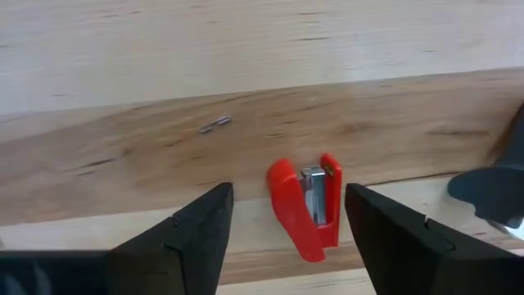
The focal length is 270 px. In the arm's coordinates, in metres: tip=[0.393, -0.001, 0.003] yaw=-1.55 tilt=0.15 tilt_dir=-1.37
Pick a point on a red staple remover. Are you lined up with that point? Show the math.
Red staple remover: pixel (307, 204)
Where the gripper would land: (288, 196)
Error right in the image ~ 0.003 m
Error up in the image ~ 0.004 m
Image right, in the arm's axes = (cos(yaw), sin(yaw)) = (cos(-1.55), sin(-1.55)) = (0.021, -1.000)
Image up, in the arm's axes = (-sin(yaw), cos(yaw)) = (1.000, 0.021)
Move = error right * image right + error up * image up = 0.003 * (0.021, -1.000) + 0.004 * (1.000, 0.021) = (0.004, -0.003) m
New position = tip + move = (0.393, -0.001) + (0.004, -0.003) = (0.397, -0.004) m
Length of the move = sqrt(0.004**2 + (-0.003)**2) = 0.005 m
Lined up (within 0.02 m)? 0.005 < 0.02, so yes
